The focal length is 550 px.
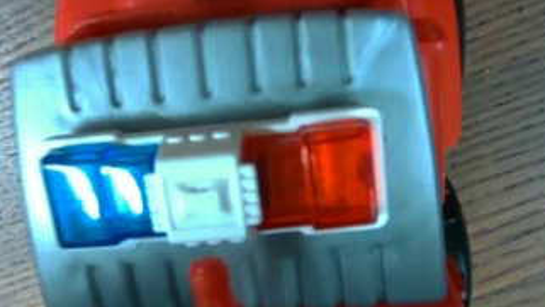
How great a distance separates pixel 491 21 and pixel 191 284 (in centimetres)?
8.3

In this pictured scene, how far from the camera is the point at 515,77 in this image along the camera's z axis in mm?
114

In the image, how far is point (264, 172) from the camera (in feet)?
0.21

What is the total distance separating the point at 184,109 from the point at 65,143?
15mm

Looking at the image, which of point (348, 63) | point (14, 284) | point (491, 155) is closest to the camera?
point (348, 63)

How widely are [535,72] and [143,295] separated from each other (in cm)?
9.1

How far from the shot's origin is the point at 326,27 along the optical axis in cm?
6.2

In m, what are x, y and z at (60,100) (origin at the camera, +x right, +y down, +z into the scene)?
(-0.025, -0.006, 0.065)

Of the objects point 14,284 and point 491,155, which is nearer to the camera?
point 491,155

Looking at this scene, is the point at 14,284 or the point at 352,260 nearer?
the point at 352,260

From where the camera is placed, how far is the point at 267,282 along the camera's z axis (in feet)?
0.22

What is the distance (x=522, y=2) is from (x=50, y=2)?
98mm

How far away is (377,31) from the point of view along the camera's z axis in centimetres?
6.1

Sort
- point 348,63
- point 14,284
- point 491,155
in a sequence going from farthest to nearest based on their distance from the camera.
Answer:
point 14,284
point 491,155
point 348,63

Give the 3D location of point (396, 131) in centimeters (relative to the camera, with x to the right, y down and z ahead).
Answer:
(1.4, -0.3, 6.3)

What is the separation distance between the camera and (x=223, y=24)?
64 millimetres

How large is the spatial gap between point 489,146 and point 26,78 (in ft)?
0.31

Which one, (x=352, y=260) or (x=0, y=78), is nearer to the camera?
(x=352, y=260)

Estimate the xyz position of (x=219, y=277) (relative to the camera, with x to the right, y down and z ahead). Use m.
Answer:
(-0.006, 0.015, 0.066)

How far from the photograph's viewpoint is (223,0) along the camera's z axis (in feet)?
0.22

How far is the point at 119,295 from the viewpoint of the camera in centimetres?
6.8

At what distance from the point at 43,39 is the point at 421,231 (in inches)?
3.70

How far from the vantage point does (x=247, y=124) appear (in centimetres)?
6.4
